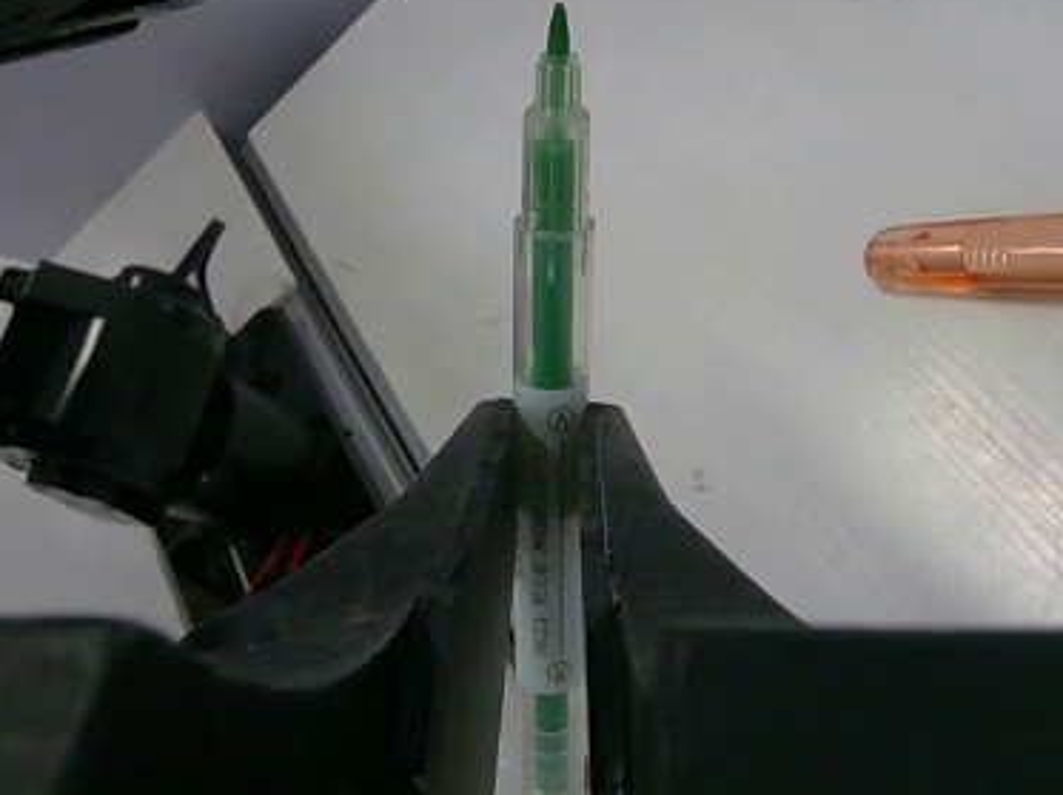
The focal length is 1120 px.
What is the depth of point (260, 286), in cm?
57.9
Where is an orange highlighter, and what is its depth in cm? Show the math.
Position in the image: (1027, 255)
Endpoints: (996, 217), (996, 292)
Size in pixels = 292 - 217 = 75 px
Actual size ≈ 2.5 cm
Depth = focal length × actual size / size in pixels = 1120 × 2.5 / 75 = 37.3 cm
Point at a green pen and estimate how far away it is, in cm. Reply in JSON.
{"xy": [557, 129], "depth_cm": 13.0}
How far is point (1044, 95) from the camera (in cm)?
39.6
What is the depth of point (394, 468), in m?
0.475
